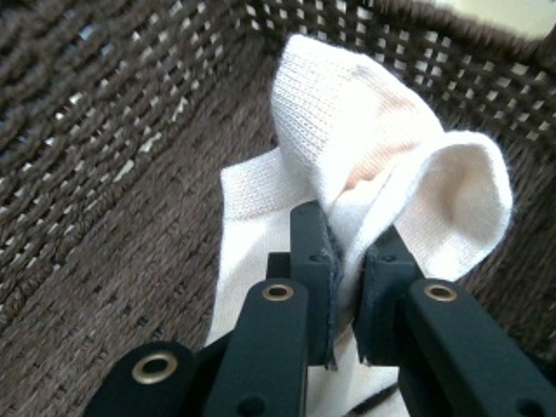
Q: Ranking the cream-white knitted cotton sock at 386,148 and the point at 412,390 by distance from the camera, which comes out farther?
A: The cream-white knitted cotton sock at 386,148
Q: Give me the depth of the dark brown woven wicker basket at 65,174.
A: 7.9 inches
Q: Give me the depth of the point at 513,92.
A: 6.5 inches
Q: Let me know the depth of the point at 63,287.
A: 8.7 inches
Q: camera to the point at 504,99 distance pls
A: 6.8 inches
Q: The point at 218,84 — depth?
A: 9.8 inches
